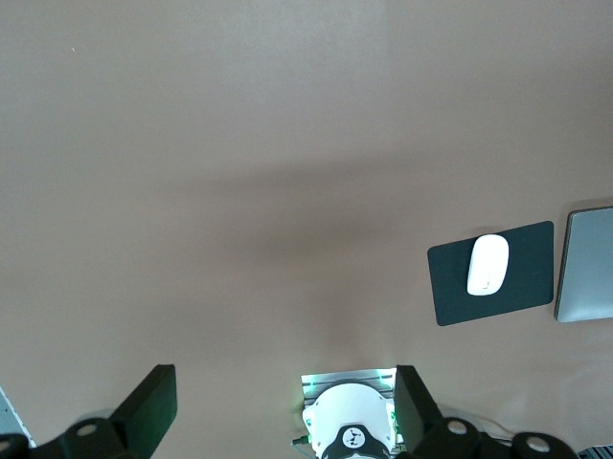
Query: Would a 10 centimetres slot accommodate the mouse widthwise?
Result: Yes.
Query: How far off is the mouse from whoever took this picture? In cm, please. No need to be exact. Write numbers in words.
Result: Fifty-nine centimetres.
